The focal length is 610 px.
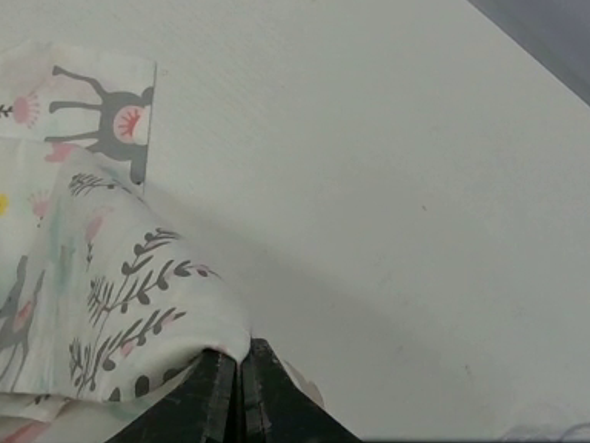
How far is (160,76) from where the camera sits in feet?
1.396

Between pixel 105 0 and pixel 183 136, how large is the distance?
0.113 m

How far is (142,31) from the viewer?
0.429 meters

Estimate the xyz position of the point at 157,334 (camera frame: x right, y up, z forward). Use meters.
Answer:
(-0.035, -0.029, 0.150)

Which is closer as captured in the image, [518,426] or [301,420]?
[301,420]

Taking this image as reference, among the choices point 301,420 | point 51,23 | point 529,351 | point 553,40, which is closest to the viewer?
point 301,420

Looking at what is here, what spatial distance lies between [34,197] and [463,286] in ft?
1.001

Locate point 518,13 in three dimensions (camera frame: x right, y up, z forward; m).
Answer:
(0.179, 0.167, 0.518)

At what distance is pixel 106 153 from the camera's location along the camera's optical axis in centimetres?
40.1

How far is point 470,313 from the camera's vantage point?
44.8 cm

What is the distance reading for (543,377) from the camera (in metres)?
0.451

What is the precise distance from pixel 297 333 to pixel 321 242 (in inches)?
2.60

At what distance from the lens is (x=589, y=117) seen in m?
0.515

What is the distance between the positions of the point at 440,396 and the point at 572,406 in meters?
0.105

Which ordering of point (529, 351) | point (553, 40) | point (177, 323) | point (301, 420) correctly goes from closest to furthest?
point (301, 420)
point (177, 323)
point (529, 351)
point (553, 40)

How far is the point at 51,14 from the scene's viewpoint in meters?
0.414

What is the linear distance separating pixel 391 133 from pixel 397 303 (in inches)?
4.99

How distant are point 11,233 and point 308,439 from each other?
344 mm

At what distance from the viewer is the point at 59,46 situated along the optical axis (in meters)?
0.408

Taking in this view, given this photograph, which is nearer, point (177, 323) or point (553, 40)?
point (177, 323)

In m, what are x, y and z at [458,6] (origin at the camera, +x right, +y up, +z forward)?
(0.129, 0.169, 0.506)

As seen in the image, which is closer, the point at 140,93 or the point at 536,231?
the point at 140,93

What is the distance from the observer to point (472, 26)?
50.5cm
